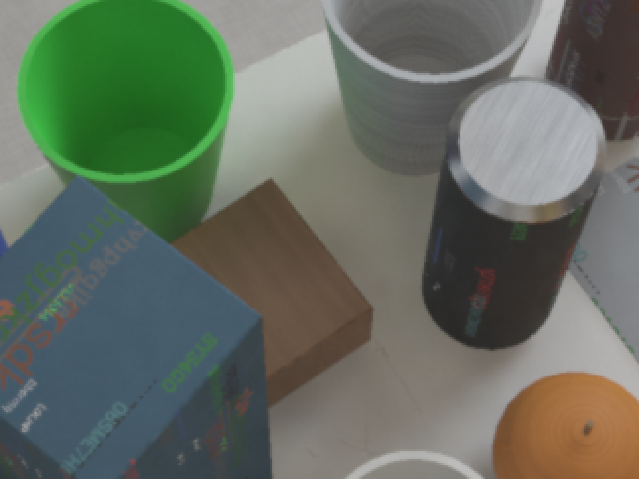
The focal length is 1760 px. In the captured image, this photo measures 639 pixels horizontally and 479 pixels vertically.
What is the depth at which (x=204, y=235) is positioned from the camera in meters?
0.669

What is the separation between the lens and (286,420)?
67.8 cm

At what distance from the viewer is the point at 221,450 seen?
0.553 meters

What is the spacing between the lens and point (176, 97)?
0.698 metres

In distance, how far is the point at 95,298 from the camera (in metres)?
0.492

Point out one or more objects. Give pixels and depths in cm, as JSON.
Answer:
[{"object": "box", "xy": [111, 397], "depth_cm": 48.1}, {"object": "cup", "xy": [425, 14], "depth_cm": 71.2}, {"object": "block", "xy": [283, 284], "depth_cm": 66.1}]

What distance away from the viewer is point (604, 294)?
0.699 metres
